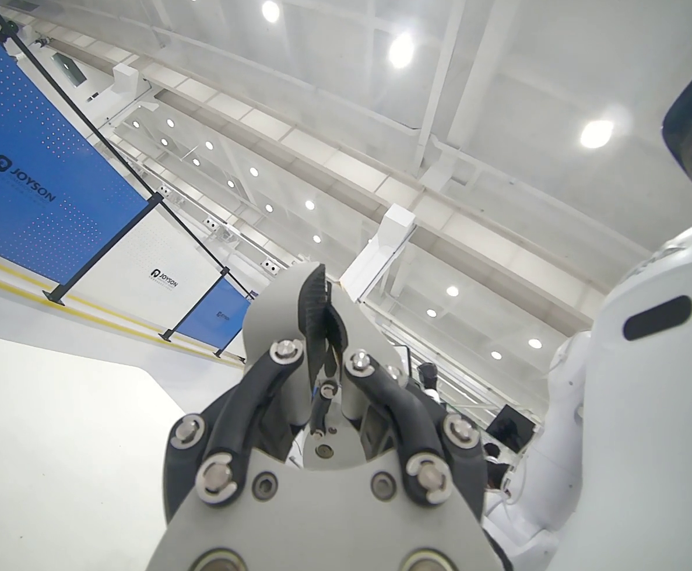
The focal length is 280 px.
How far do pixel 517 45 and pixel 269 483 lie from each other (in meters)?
4.411

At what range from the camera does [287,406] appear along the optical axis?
9.7cm

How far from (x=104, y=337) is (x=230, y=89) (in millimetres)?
6311

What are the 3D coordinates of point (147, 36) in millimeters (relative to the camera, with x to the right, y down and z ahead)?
(-4574, -5789, 5817)

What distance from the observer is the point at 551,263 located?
458.8 centimetres

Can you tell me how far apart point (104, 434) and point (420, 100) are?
5042 mm

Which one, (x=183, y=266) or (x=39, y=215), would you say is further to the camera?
(x=183, y=266)

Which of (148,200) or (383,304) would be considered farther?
(383,304)

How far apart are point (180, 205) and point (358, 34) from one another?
556.3 cm

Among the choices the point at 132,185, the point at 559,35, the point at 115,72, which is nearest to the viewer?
the point at 132,185

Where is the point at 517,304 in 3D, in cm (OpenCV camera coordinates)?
(299.6, 32.6, 490.6)

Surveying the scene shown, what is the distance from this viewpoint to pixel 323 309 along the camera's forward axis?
0.416 feet

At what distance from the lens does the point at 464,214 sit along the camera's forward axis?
494.1 cm

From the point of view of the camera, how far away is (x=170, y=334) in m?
2.888

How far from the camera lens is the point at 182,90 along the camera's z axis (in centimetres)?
583.2

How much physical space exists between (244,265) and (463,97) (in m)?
5.367

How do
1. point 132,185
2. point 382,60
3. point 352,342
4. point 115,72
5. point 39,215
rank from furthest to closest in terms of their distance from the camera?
1. point 115,72
2. point 382,60
3. point 132,185
4. point 39,215
5. point 352,342

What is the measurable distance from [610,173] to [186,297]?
529.7 cm

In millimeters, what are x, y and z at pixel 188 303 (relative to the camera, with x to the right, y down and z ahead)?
(-1744, 199, 2972)

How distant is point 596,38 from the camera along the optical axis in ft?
8.082

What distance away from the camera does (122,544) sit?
0.874 feet

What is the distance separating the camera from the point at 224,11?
4.709m

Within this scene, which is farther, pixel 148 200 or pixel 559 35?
pixel 559 35
